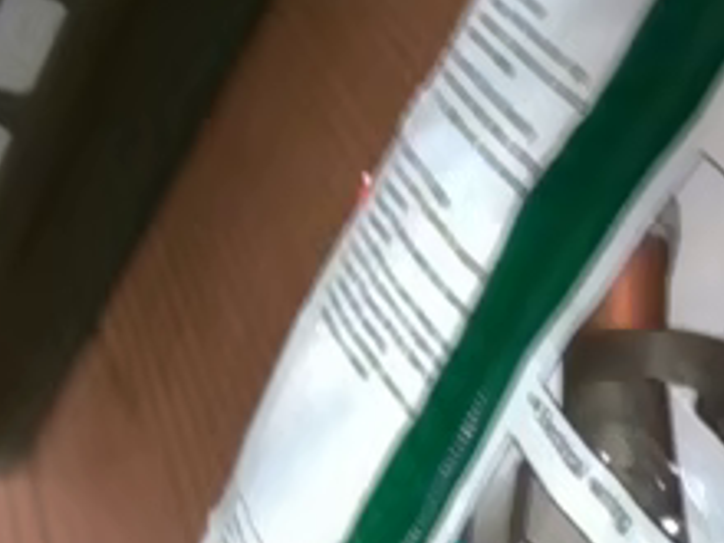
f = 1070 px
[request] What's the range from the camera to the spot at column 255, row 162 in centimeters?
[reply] approximately 29.3 cm
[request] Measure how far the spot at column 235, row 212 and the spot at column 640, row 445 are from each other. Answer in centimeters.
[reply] approximately 18.2 cm
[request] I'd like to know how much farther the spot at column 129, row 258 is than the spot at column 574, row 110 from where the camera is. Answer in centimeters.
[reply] approximately 18.9 cm
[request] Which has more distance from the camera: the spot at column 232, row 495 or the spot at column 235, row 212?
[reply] the spot at column 235, row 212
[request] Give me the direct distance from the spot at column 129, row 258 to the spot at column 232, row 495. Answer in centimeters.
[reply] approximately 13.2 cm
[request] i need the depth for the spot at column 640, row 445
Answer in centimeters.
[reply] approximately 13.0 cm
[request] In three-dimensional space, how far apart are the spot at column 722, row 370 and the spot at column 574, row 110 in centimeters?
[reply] approximately 5.2 cm
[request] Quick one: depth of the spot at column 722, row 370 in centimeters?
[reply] approximately 12.2 cm
